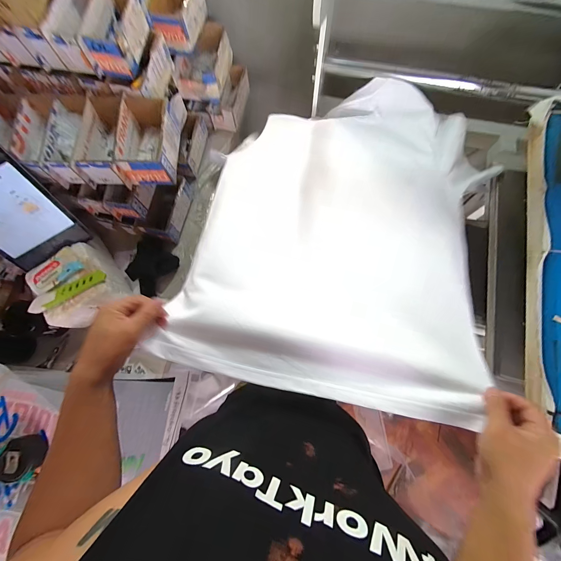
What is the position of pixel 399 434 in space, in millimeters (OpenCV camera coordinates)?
(569, 737, 1270)

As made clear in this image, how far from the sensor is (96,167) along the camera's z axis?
52.0cm

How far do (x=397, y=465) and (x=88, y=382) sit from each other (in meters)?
1.399

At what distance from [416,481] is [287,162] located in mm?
1446

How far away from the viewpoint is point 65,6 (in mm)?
493

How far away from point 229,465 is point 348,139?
2.064 feet

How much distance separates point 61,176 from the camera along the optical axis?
21.36 inches

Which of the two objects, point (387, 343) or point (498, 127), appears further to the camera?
point (498, 127)

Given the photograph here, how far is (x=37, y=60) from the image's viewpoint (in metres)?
0.527

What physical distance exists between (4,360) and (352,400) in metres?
0.727

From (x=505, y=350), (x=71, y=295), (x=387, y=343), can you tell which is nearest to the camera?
(x=387, y=343)

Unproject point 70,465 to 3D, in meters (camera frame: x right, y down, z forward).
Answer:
(-0.249, 0.220, 0.315)

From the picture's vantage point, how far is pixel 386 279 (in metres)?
0.511

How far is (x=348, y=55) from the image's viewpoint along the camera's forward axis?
725 mm

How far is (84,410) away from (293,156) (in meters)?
0.572

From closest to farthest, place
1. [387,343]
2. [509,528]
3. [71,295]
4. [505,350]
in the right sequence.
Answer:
[509,528] → [387,343] → [505,350] → [71,295]

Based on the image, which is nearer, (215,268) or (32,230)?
(215,268)

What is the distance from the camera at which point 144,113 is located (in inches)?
23.24

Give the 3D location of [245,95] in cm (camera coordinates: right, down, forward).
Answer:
(-10.4, -54.3, 78.0)

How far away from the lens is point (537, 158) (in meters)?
0.493

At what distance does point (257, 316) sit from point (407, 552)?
29.7 cm

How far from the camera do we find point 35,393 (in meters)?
0.529
